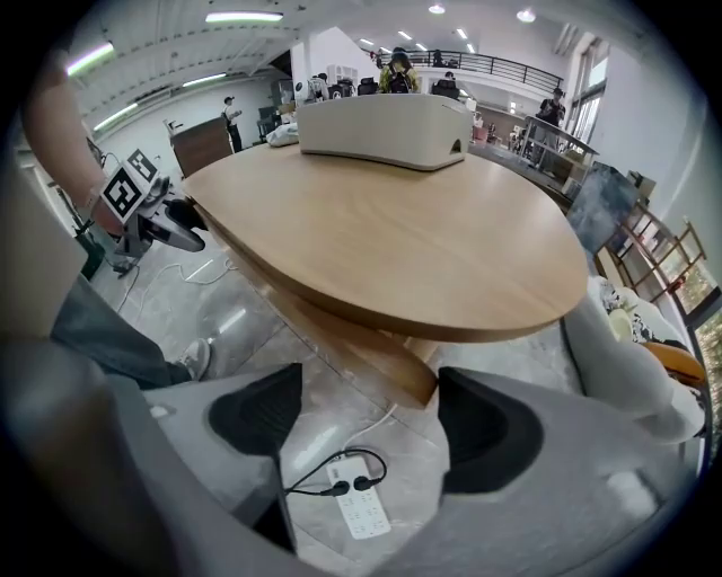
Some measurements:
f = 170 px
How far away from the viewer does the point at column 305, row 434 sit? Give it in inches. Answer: The camera is 13.1 in from the point at column 305, row 434.
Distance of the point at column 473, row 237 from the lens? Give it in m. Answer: I'd estimate 0.093 m.
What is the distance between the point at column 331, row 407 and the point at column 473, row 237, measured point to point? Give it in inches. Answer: 18.9 in
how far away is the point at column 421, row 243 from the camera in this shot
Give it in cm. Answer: Roughly 8.7 cm from the viewpoint.
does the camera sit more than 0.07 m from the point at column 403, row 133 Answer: yes
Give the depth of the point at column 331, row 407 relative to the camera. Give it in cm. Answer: Roughly 38.1 cm from the viewpoint.
